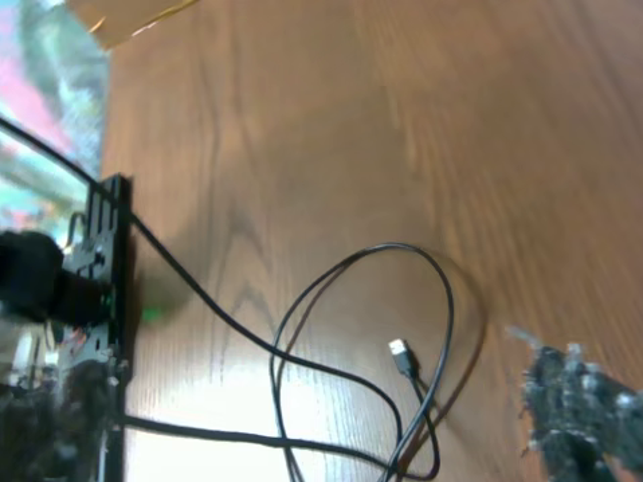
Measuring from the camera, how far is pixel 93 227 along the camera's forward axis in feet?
1.924

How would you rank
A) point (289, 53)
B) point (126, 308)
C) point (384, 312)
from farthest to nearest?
1. point (289, 53)
2. point (126, 308)
3. point (384, 312)

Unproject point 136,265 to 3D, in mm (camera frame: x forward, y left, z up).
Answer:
(569, 246, -32)

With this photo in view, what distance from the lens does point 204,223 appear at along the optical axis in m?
0.557

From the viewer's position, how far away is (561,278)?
38.5 cm

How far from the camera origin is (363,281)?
449 mm

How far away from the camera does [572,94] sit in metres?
0.454

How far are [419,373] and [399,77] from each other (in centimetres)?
35.6

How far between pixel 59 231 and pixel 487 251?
4.335 ft

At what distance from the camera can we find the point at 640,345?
34.6cm

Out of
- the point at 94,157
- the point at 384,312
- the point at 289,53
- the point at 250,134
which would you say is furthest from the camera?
the point at 94,157

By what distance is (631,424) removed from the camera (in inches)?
2.67

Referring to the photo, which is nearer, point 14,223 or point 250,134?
point 250,134

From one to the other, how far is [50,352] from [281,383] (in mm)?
272

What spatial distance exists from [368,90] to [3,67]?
762 millimetres

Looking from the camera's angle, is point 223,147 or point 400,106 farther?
point 223,147

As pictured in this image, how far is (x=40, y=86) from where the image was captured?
0.886 meters

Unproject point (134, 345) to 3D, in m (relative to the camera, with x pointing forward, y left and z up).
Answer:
(0.516, 0.225, -0.126)

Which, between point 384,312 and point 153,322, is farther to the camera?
point 153,322

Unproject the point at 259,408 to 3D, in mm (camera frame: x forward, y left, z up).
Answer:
(432, 62, -167)

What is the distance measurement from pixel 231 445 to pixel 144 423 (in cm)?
11.3

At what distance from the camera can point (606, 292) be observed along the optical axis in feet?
1.214

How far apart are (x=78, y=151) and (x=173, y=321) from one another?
76.1cm
